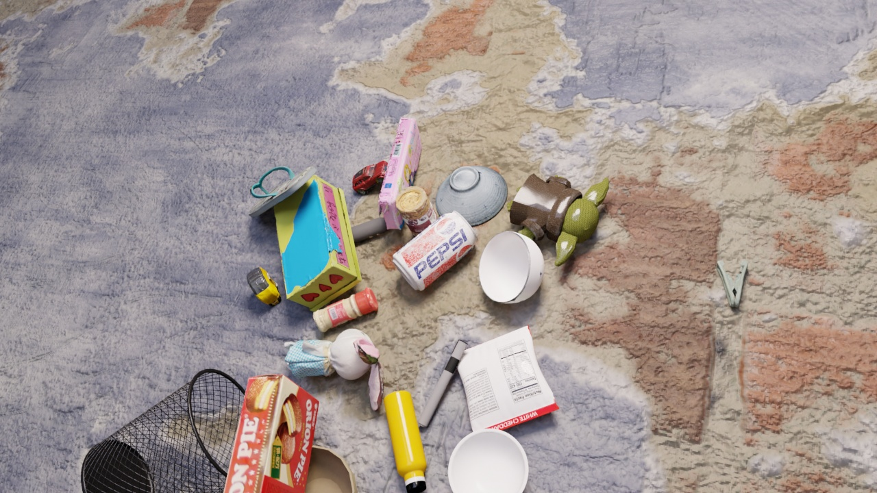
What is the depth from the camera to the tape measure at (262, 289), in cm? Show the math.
Edge pixels: (250, 271), (277, 304)
True size across the line of sight ≈ 7.8 cm
Size in pixels = √((277 − 250)² + (304 − 271)²) = 43 px
Focal length ≈ 630 px
Distance from the camera = focal length × true size ÷ size in pixels = 630 × 7.8 ÷ 43 = 114.3 cm
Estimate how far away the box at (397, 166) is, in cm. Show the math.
Edge pixels: (415, 121), (386, 228)
True size across the line of sight ≈ 20.7 cm
Size in pixels = √((415 − 386)² + (228 − 121)²) = 111 px
Distance from the camera = focal length × true size ÷ size in pixels = 630 × 20.7 ÷ 111 = 117.5 cm
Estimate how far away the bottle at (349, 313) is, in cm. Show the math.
Edge pixels: (316, 324), (376, 297)
True size across the line of sight ≈ 11.3 cm
Size in pixels = √((376 − 316)² + (324 − 297)²) = 66 px
Distance from the camera = focal length × true size ÷ size in pixels = 630 × 11.3 ÷ 66 = 107.9 cm
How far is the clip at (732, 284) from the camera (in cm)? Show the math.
Edge pixels: (717, 261), (738, 307)
True size across the line of sight ≈ 7.4 cm
Size in pixels = √((738 − 717)² + (307 − 261)²) = 51 px
Distance from the camera = focal length × true size ÷ size in pixels = 630 × 7.4 ÷ 51 = 91.4 cm
